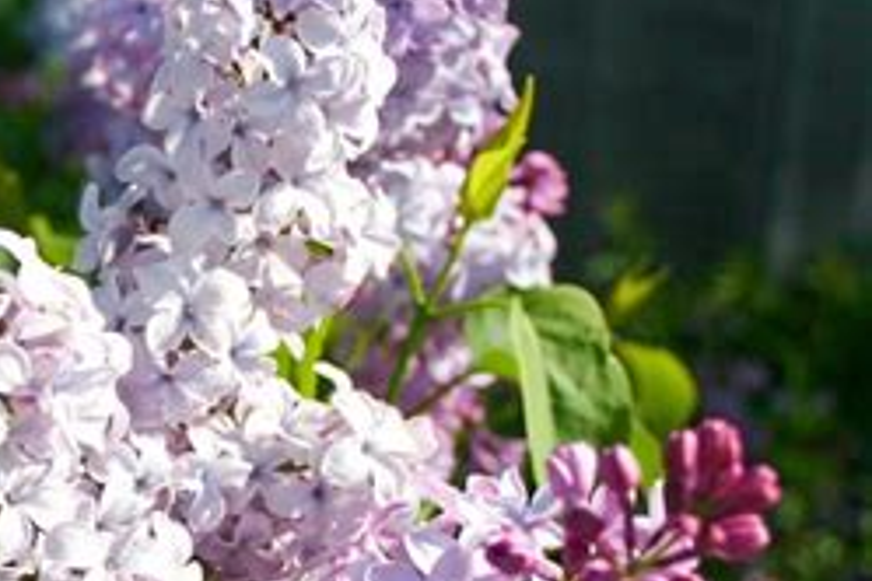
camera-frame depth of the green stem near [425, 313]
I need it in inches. Roughly 30.9 in from the viewpoint.
